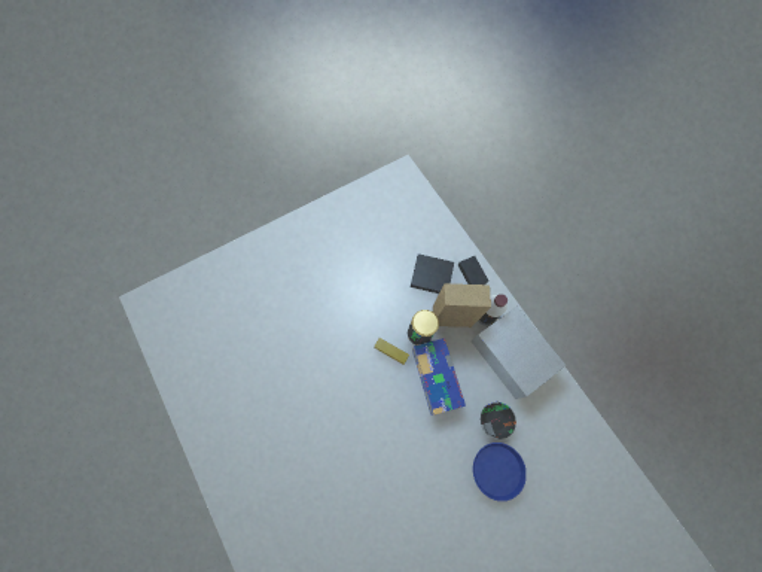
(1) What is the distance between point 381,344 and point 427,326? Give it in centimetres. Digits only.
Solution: 15
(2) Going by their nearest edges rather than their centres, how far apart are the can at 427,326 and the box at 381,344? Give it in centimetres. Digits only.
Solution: 3
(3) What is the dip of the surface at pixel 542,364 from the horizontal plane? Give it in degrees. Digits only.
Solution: 0
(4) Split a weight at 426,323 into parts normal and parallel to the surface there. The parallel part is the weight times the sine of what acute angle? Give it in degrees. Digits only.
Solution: 1
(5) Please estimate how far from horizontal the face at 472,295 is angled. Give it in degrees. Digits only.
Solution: 0
